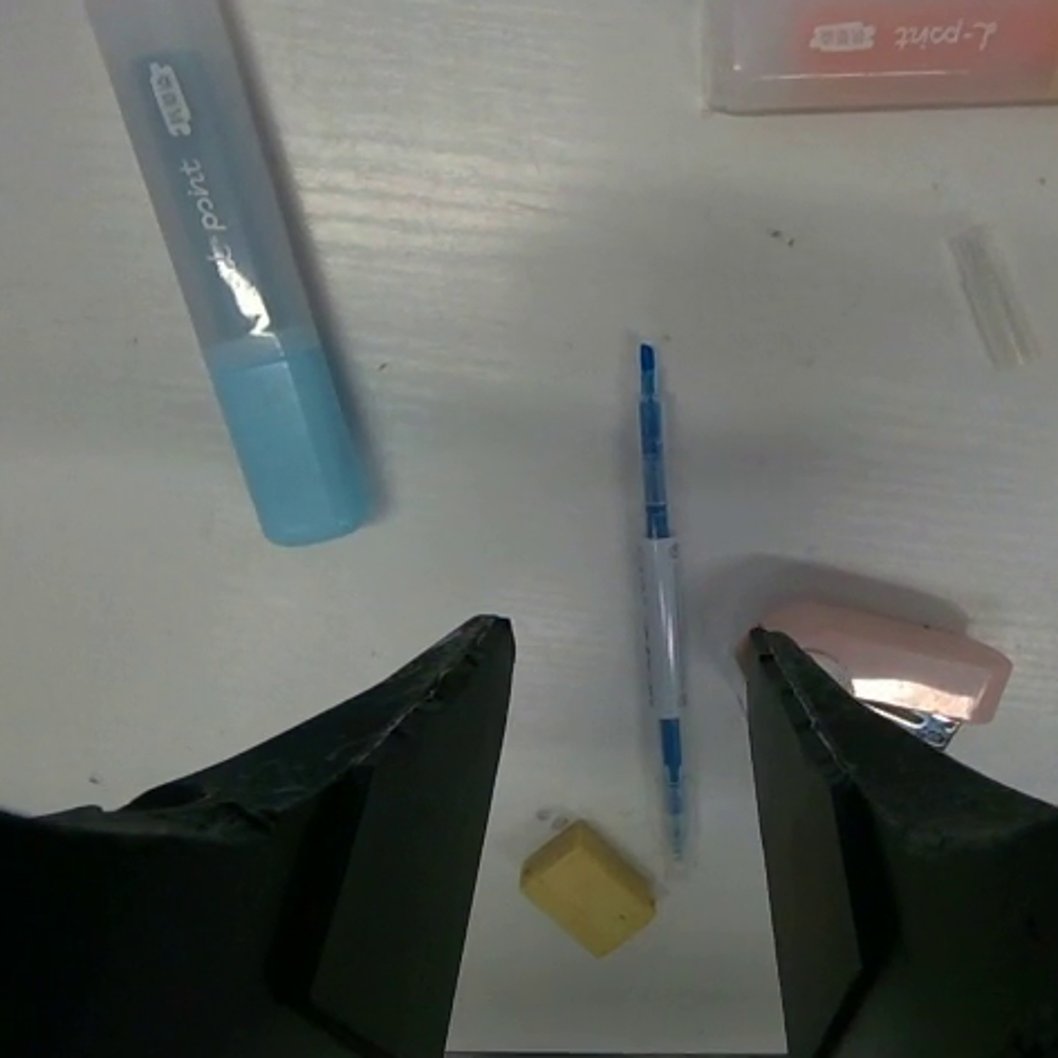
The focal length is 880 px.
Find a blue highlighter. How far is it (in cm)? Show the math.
Location: (169, 50)
Endpoints: (179, 280), (290, 243)
Size in the image = √((290 - 179)² + (280 - 243)²) = 117 px
True size ≈ 2.3 cm
Depth = focal length × true size / size in the image = 880 × 2.3 / 117 = 17.3 cm
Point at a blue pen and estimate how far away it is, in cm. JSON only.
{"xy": [662, 550], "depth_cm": 21.6}
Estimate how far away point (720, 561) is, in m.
0.220
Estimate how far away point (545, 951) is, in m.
0.253
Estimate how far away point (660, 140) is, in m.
0.190
